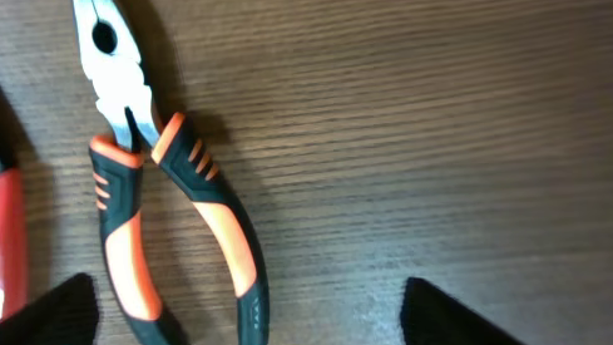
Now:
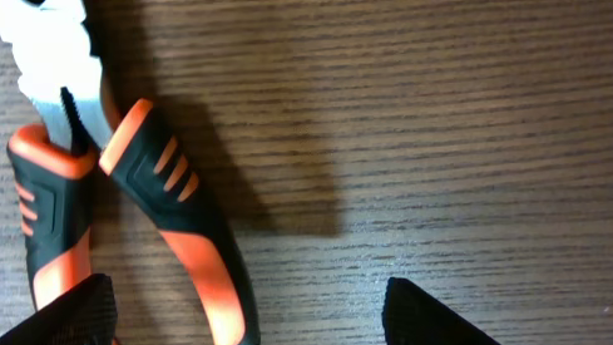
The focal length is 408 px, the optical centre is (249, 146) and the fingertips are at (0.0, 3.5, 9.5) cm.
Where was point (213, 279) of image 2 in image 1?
[233, 241]
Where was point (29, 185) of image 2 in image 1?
[103, 173]
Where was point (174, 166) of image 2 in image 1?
[201, 158]
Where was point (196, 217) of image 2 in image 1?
[218, 194]
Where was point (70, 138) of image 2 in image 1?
[131, 141]
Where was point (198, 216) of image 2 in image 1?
[219, 193]
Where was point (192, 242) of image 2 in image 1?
[216, 210]
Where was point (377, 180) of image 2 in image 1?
[347, 164]
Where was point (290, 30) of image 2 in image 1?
[276, 61]
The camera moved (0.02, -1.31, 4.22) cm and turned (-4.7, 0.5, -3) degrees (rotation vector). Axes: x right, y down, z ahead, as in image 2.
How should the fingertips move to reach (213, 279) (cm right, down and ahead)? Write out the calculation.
Match in image 1: (233, 241)
Lens distortion: small
Without the rotation = (233, 241) rotated by (4.7, -0.5, 3) degrees = (226, 205)
Disparity in y = 205 - 279 = -74 px
Pixels from centre = 205 - 146 = 59 px
Depth = (focal length * move down - pixels from centre * move ahead) / disparity = (408 * (-1.31) - 59 * 4.22) / (-74) = (-534.48 - 248.98) / (-74) = -783.46 / (-74) = 10.6 cm
Right of the camera = (x - centre x) * depth / focal length = (213 - 249) * 10.6 / 408 = -0.9 cm
Down from the camera = (y - centre y) * depth / focal length = (279 - 146) * 10.6 / 408 = 3.5 cm
Offset = (right, down, depth) - fingertips = (-0.9, 3.5, 10.6) - (0.0, 3.5, 9.5) = (-0.9, 0.0, 1.1) cm
If I closed now, would that point be between the fingertips? maybe
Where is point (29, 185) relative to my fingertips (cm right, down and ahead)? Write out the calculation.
Match in image 1: (103, 173)
Lens distortion: small
Without the rotation = (103, 173) rotated by (4.7, -0.5, 3) degrees = (99, 132)
Disparity in x = 99 - 29 = 70 px
Pixels from centre = 99 - 249 = -150 px
Depth = (focal length * move right - pixels from centre * move ahead) / disparity = (408 * 0.02 - (-150) * 4.22) / 70 = (8.16 - (-633)) / 70 = 641.16 / 70 = 9.2 cm
Right of the camera = (x - centre x) * depth / focal length = (29 - 249) * 9.2 / 408 = -5.0 cm
Down from the camera = (y - centre y) * depth / focal length = (185 - 146) * 9.2 / 408 = 0.9 cm
Offset = (right, down, depth) - fingertips = (-5.0, 0.9, 9.2) - (0.0, 3.5, 9.5) = (-5.0, -2.6, -0.3) cm
If I closed now, would that point be between the fingertips? no
